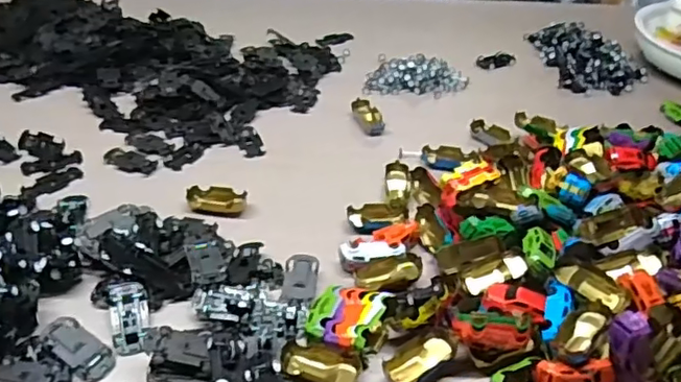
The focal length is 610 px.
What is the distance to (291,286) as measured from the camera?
560 mm

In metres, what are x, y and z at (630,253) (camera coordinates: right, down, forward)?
(0.275, 0.059, 0.578)

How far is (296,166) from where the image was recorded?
72.5 cm

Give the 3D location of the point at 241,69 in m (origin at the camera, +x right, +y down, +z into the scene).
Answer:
(-0.141, -0.174, 0.869)

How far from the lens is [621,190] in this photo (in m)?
0.64

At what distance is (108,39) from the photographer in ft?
2.94

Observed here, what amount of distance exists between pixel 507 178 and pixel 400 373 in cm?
28.5

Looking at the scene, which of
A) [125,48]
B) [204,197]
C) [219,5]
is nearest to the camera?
[204,197]

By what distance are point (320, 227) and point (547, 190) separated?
9.49 inches

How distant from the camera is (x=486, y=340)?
0.49m

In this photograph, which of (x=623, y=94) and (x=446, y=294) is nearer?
(x=446, y=294)

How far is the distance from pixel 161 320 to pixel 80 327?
6.5 centimetres

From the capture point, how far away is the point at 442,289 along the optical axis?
20.93 inches

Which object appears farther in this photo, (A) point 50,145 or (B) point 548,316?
(A) point 50,145

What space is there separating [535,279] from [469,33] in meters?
0.60

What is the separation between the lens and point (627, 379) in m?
0.48

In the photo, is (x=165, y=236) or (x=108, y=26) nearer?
(x=165, y=236)

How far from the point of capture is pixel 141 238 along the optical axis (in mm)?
575

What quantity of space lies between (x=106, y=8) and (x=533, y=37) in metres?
0.69

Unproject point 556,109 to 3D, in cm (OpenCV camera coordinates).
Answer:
(29.7, -11.3, 83.8)

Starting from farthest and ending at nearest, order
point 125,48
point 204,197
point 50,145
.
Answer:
point 125,48, point 50,145, point 204,197

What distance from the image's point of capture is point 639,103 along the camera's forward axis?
86.8 centimetres

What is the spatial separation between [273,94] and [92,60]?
10.24 inches
